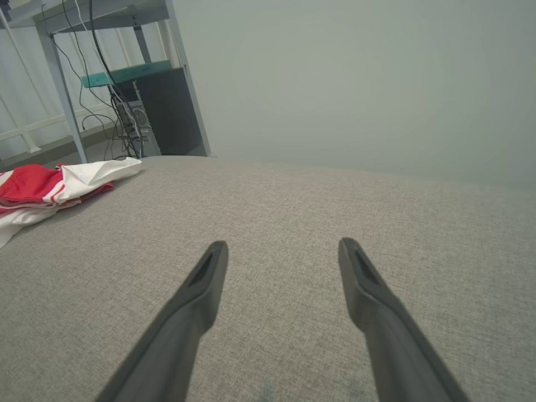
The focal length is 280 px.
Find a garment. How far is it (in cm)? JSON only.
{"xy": [23, 194], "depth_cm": 34.0}
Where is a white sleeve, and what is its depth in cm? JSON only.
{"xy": [87, 176], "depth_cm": 38.5}
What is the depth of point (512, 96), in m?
0.47
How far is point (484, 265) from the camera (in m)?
0.20
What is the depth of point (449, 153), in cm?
57.1
